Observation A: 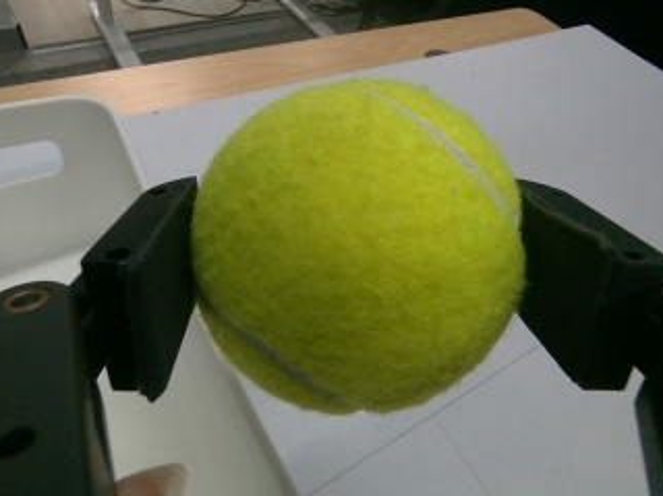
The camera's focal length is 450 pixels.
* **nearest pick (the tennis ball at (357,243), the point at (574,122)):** the tennis ball at (357,243)
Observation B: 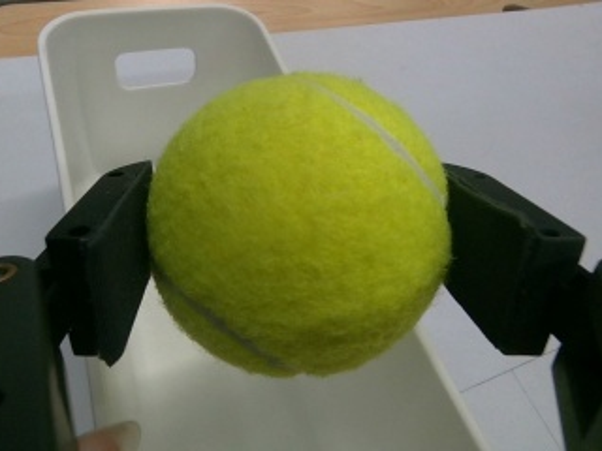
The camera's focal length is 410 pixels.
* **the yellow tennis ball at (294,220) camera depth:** 8 cm
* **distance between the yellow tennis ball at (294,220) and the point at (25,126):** 26 cm
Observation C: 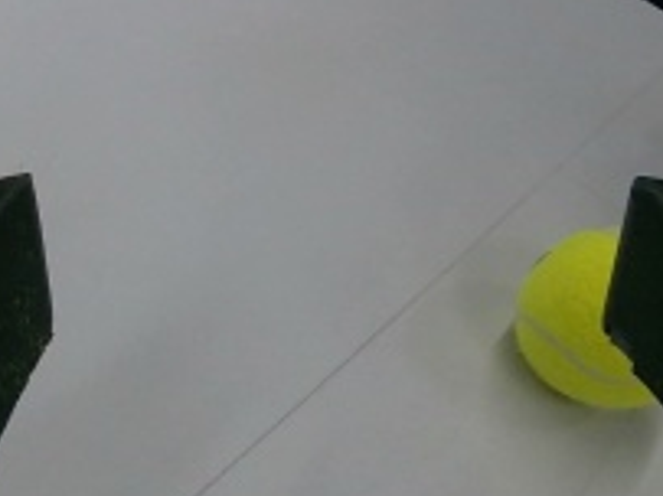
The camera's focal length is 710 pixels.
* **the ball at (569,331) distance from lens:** 25 cm
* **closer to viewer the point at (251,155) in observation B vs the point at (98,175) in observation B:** the point at (251,155) in observation B
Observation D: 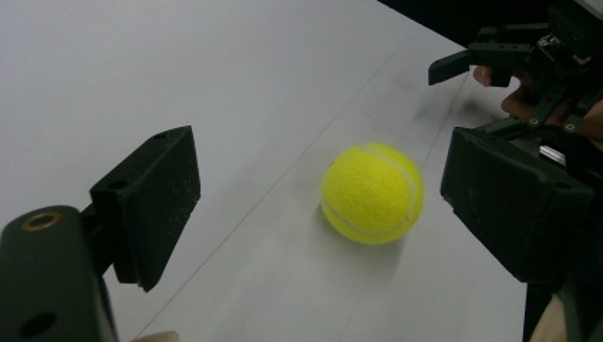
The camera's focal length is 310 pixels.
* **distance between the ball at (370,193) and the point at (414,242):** 8 cm
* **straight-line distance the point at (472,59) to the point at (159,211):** 32 cm
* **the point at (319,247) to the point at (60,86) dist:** 23 cm
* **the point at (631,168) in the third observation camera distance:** 40 cm
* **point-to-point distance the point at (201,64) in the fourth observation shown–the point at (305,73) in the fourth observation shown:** 10 cm
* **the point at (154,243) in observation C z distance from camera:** 27 cm
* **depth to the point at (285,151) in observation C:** 33 cm
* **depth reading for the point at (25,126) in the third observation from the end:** 25 cm
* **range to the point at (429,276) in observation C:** 30 cm
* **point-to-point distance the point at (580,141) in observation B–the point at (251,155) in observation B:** 37 cm
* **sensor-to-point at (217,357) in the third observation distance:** 25 cm
